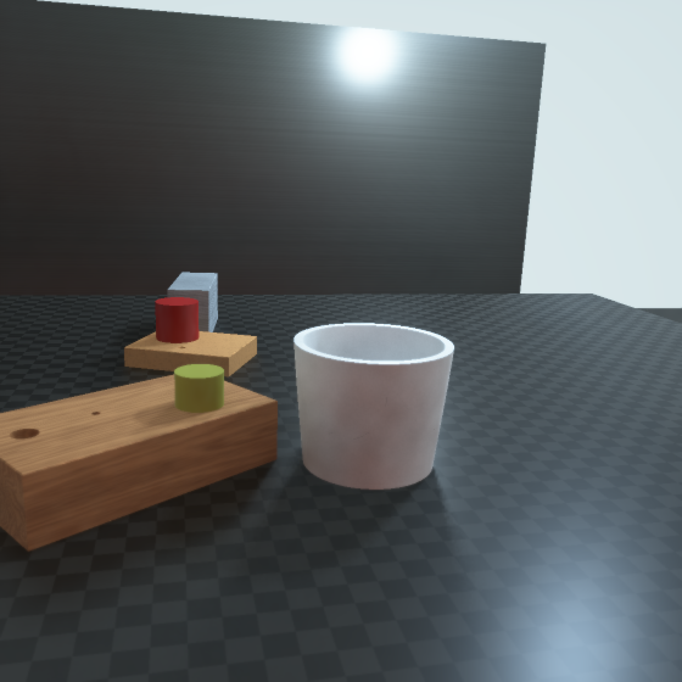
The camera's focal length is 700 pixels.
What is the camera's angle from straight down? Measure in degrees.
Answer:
76
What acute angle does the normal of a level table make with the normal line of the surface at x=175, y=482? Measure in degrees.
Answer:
90
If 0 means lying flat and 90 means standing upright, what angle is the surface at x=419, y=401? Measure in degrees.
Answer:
85
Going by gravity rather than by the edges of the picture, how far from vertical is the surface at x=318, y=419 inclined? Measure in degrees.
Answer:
6
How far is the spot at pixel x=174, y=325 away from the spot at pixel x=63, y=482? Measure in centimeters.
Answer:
27
